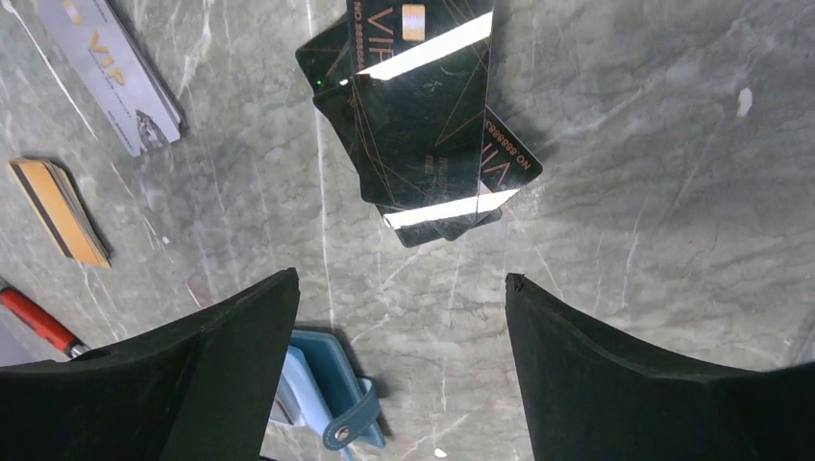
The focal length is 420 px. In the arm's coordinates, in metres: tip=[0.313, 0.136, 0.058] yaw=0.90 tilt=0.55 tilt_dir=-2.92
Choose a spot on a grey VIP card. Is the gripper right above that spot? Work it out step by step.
Grey VIP card: at (83, 26)
Going straight down, the gripper lands at: (443, 228)
Gap right in the picture: about -0.201 m
Gap up in the picture: about 0.074 m
Picture right, in the arm's axes = (cos(yaw), sin(yaw)) = (cos(0.90), sin(0.90)) = (0.622, 0.783)
Picture up, in the arm's axes = (-sin(yaw), cos(yaw)) = (-0.783, 0.622)
Move = gap right * picture right + gap up * picture up = -0.201 * (0.622, 0.783) + 0.074 * (-0.783, 0.622) = (-0.183, -0.111) m
Goal = tip + move = (0.313, 0.136) + (-0.183, -0.111) = (0.130, 0.025) m
Distance to move = sqrt((-0.183)^2 + (-0.111)^2) = 0.214 m
Lined up (within 0.02 m)? 0.214 >= 0.02, so no
